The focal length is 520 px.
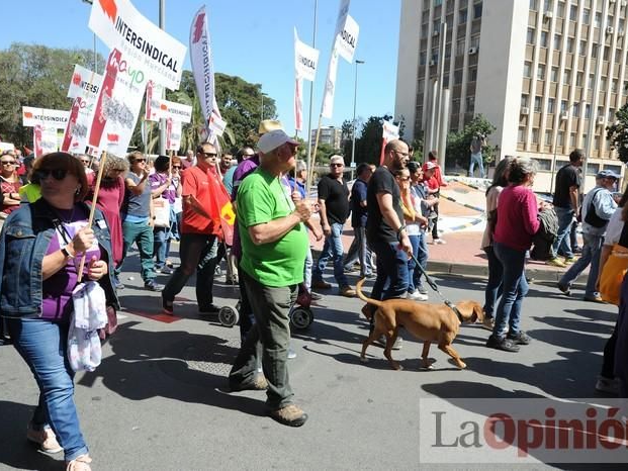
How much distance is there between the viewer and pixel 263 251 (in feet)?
11.3

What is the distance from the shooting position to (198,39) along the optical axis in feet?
19.3

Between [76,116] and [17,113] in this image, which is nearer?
[76,116]

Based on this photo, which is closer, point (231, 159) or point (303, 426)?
point (303, 426)

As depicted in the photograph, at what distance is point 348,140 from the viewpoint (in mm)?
68105

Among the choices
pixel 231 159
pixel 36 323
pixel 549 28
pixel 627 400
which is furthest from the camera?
pixel 549 28

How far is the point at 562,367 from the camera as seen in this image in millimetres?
4852

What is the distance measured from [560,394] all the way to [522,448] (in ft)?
3.67

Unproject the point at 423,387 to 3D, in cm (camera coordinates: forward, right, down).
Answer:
(421, 88, 122)

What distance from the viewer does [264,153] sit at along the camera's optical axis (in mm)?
3494

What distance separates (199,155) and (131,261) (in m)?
4.07

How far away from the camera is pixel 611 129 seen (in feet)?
77.5

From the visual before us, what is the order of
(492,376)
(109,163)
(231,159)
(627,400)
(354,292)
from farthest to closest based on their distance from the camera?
1. (231,159)
2. (354,292)
3. (109,163)
4. (492,376)
5. (627,400)

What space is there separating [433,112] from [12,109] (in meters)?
35.6

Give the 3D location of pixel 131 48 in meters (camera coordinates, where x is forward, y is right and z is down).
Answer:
(3.35, -1.16, -1.20)

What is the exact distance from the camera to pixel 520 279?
517 centimetres

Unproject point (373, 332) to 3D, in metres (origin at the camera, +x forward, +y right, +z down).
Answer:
(4.67, 0.53, 0.86)

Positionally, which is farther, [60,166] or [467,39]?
[467,39]

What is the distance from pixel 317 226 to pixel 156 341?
195 cm

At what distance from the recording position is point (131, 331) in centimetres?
541

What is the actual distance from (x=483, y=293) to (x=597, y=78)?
26111mm

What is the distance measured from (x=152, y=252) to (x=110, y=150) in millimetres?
4260

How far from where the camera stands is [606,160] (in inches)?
2382
